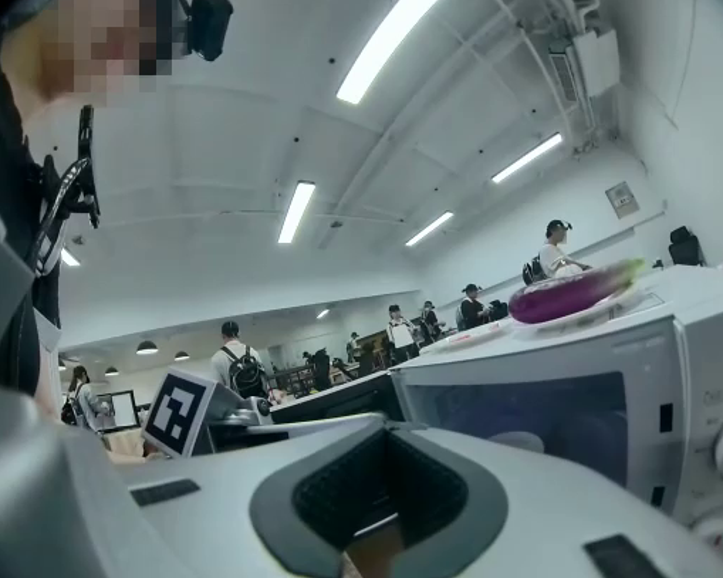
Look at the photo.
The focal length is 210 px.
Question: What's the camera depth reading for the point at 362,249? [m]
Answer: 5.21 m

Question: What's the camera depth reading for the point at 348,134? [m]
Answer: 2.58 m

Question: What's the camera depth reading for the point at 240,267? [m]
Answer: 3.93 m

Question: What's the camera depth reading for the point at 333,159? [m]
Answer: 2.92 m

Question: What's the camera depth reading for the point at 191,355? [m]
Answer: 3.64 m

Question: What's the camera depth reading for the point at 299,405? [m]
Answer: 0.27 m

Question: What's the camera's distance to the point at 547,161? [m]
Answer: 2.82 m

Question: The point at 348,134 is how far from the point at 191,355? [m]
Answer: 4.73 m

